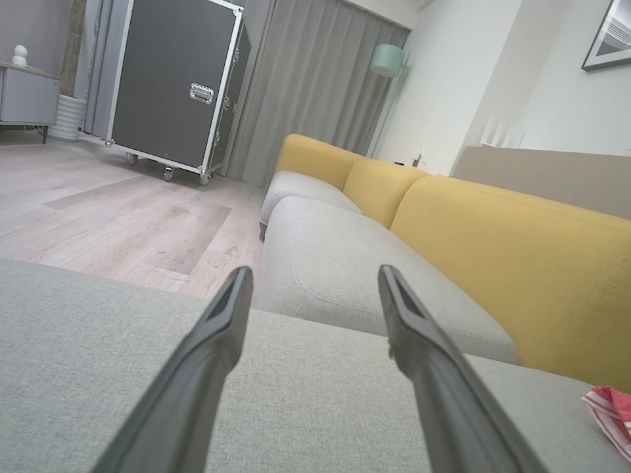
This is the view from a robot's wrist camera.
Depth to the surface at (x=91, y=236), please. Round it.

I'd say 1.23 m.

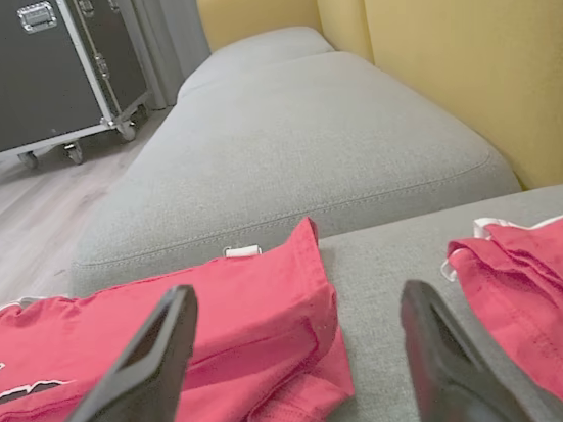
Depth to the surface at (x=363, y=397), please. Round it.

I'd say 0.22 m.

